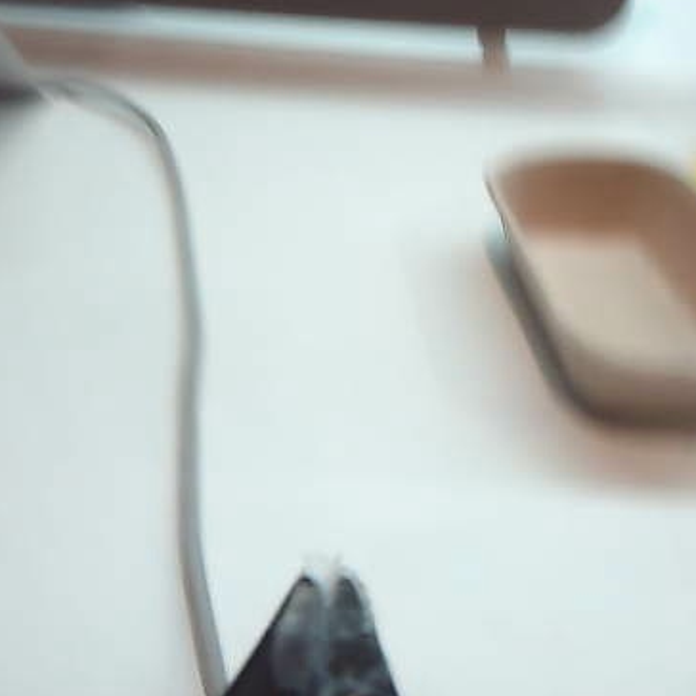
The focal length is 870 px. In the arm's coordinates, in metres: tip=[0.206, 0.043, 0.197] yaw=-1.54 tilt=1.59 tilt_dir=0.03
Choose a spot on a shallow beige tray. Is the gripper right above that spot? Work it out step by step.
Shallow beige tray: at (651, 285)
Spot straight below the gripper: below the picture
Offset right in the picture ~ 0.130 m
Offset up in the picture ~ 0.328 m
Picture right, in the arm's axes = (cos(yaw), sin(yaw)) = (cos(-1.54), sin(-1.54)) = (0.031, -1.000)
Picture up, in the arm's axes = (-sin(yaw), cos(yaw)) = (1.000, 0.031)
Move = offset right * picture right + offset up * picture up = 0.130 * (0.031, -1.000) + 0.328 * (1.000, 0.031) = (0.332, -0.120) m
Goal = tip + move = (0.206, 0.043) + (0.332, -0.120) = (0.538, -0.077) m
Length of the move = sqrt(0.332**2 + (-0.120)**2) = 0.353 m
Lined up (within 0.02 m)? 0.353 >= 0.02, so no
